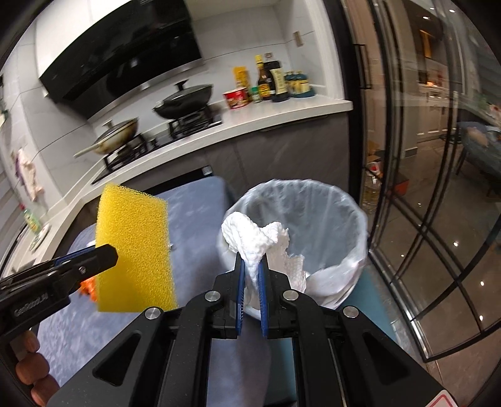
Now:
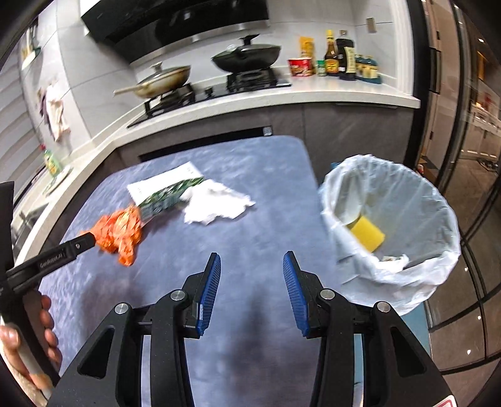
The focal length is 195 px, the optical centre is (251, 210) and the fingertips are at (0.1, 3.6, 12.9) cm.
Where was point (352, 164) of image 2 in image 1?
[253, 193]
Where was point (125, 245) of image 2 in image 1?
[93, 288]
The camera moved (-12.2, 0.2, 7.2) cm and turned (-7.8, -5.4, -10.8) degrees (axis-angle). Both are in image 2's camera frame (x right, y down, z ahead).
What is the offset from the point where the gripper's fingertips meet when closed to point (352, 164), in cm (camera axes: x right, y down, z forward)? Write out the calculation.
Same point in image 1: (253, 193)
Lens distortion: too large to triangulate
Estimated depth ~ 29.5 cm
Right of the camera ~ 17.3 cm
Down from the camera ~ -8.0 cm
From the fingertips = (right, down, depth) - fingertips = (17.3, -8.0, 29.5) - (0.1, 3.6, 12.9) = (17.2, -11.6, 16.6) cm
If I closed now, would that point be between the fingertips? no
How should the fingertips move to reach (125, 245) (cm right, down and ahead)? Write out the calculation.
Same point in image 1: (93, 288)
Lens distortion: too large to triangulate
Estimated depth ~ 25.1 cm
Right of the camera ~ -19.5 cm
Down from the camera ~ 5.3 cm
From the fingertips = (right, down, depth) - fingertips = (-19.5, 5.3, 25.1) - (0.1, 3.6, 12.9) = (-19.6, 1.7, 12.2) cm
If I closed now, would that point be between the fingertips? no
